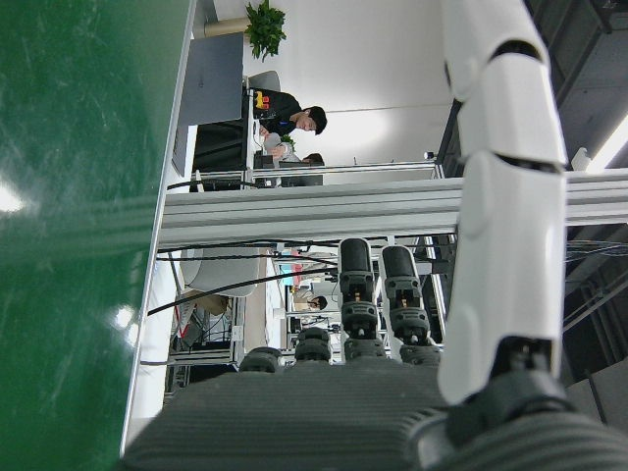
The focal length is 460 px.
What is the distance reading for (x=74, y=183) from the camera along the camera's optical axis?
246 millimetres

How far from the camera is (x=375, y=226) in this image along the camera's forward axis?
1.784 ft

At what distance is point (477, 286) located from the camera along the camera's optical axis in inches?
2.95

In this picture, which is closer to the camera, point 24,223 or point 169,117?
point 24,223

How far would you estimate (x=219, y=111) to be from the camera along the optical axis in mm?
1194

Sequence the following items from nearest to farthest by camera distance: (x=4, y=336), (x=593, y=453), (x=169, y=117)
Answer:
(x=593, y=453) → (x=4, y=336) → (x=169, y=117)

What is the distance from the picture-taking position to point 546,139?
0.094 metres

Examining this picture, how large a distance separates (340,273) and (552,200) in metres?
0.154

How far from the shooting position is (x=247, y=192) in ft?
1.820

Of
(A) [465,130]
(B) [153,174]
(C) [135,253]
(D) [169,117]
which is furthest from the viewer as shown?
(D) [169,117]

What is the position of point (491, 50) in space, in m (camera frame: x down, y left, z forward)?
(-0.044, -0.041, 0.106)

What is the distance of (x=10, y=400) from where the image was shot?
0.611 feet

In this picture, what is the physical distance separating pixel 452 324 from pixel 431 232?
492mm

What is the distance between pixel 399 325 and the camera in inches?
8.34

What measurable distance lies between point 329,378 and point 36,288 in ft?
0.545

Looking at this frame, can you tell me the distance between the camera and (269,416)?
9.3cm

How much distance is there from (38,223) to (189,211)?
1.082ft

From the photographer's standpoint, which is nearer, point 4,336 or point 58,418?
point 4,336

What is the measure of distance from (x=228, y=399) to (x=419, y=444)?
43mm

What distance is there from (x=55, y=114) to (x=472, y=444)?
24.6 cm

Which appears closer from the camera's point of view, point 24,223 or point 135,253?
point 24,223

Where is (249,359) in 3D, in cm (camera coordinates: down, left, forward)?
(5.0, 2.7, 18.9)

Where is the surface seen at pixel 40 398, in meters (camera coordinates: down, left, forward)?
(0.073, 0.125, 0.206)
